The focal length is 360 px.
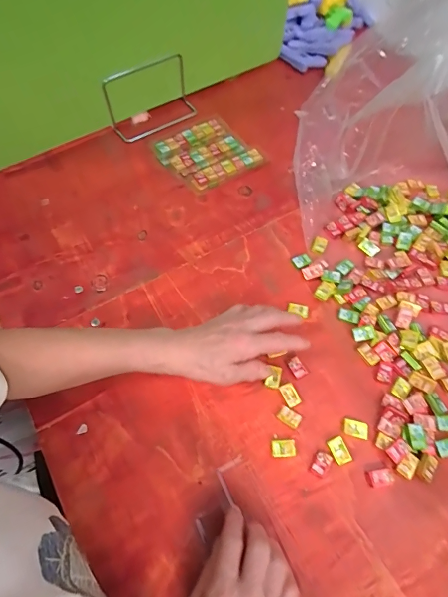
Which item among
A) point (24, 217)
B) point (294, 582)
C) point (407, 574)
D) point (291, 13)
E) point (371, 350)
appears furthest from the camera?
point (291, 13)

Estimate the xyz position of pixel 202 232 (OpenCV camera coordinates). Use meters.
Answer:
(-0.033, -0.101, 0.543)

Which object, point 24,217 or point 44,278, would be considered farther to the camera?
point 24,217

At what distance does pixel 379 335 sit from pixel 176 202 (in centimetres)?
35.6

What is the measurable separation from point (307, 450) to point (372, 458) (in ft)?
0.232

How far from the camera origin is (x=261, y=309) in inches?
16.18

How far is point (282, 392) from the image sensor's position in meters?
0.422

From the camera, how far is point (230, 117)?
725mm

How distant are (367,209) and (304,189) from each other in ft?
0.348

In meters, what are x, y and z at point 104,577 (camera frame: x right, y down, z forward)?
(-0.114, 0.268, 0.344)

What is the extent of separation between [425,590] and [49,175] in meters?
0.728

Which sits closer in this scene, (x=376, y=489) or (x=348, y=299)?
(x=376, y=489)

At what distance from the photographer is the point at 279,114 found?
2.202ft

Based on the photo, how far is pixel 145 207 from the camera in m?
0.562

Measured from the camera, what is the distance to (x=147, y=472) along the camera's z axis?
386 millimetres

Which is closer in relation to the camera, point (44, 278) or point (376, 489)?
point (376, 489)

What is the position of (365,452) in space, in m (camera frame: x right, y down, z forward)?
(0.157, 0.171, 0.398)

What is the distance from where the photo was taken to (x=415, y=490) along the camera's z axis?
37.9 centimetres

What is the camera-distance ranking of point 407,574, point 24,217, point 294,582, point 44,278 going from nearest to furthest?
point 294,582
point 407,574
point 44,278
point 24,217

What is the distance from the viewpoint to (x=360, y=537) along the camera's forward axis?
36.5 cm

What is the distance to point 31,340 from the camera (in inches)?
14.26

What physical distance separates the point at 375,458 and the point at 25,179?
0.646 m

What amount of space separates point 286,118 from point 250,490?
2.030ft
